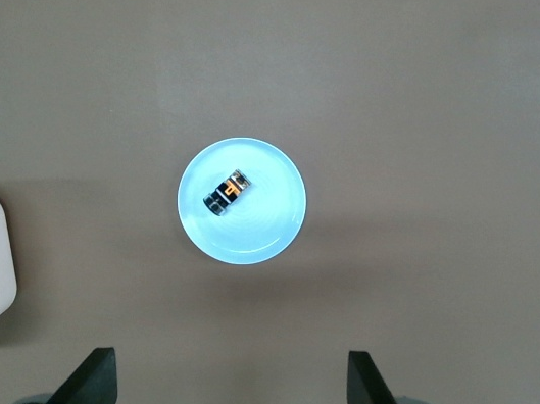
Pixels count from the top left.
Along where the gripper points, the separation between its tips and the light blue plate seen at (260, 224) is 0.428 m.
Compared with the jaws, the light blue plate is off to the right.
